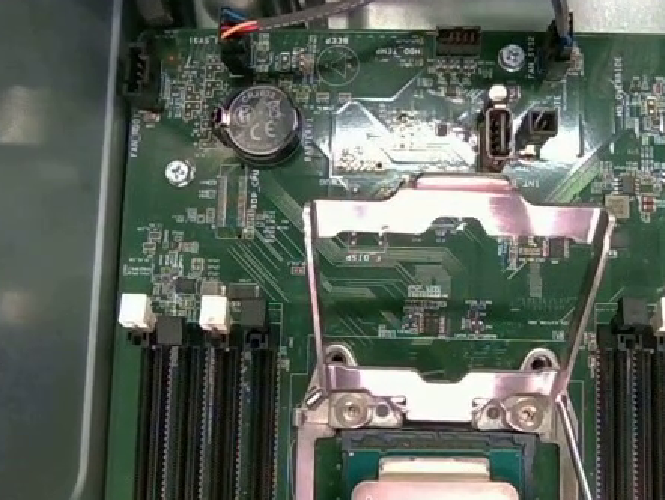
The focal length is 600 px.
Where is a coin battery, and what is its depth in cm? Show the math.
Position in the image: (259, 124)
Edges: (232, 96), (290, 154)
Apparent span = √((290 − 232)² + (154 − 96)²) = 82 px
Physical span ≈ 2.3 cm
Depth = focal length × physical span ÷ apparent span = 600 × 2.3 ÷ 82 = 16.8 cm
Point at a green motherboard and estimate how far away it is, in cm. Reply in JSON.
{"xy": [405, 101], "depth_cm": 17.2}
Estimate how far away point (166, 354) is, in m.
0.161
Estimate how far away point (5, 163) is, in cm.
12.4
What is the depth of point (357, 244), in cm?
16.8
